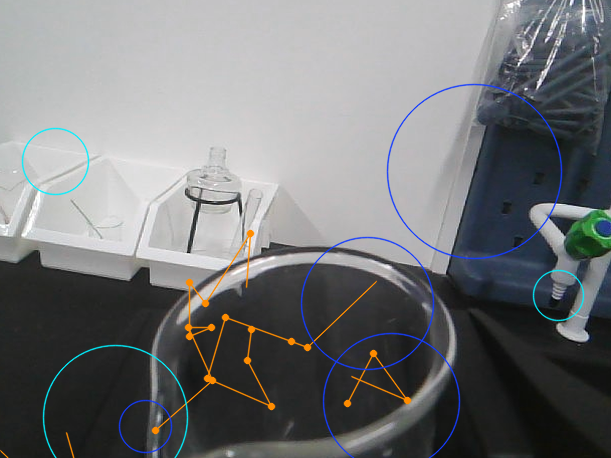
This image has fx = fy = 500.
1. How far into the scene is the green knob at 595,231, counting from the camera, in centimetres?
It's about 47.9 cm away.
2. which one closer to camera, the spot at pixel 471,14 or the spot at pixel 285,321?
The spot at pixel 285,321 is nearer.
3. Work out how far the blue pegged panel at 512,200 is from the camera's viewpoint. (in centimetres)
The blue pegged panel at 512,200 sits about 79.6 cm away.
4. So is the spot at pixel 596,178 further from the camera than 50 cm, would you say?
Yes.
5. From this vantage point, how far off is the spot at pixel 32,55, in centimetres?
The spot at pixel 32,55 sits about 80.7 cm away.
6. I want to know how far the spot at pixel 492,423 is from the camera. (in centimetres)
The spot at pixel 492,423 sits about 8.1 cm away.
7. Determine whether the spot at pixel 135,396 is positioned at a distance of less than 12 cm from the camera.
Yes.
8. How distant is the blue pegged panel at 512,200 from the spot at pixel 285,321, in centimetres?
About 76.3 cm.
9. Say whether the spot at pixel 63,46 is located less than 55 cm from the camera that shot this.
No.
